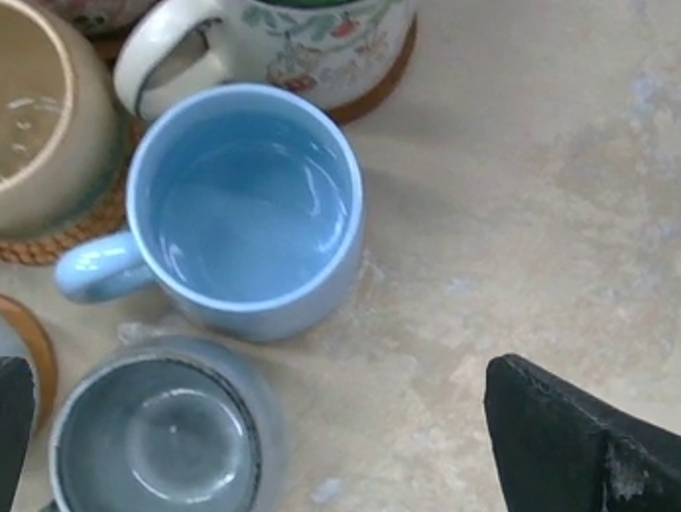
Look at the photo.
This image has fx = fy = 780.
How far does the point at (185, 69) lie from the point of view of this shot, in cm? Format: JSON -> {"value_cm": 38.3}
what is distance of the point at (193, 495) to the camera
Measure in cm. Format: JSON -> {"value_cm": 35.2}
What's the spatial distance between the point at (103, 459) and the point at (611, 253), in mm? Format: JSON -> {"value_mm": 265}
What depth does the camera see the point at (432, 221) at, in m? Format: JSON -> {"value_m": 0.396}
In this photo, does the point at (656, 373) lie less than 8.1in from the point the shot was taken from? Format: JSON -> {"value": false}
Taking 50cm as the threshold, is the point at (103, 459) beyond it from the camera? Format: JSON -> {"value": false}
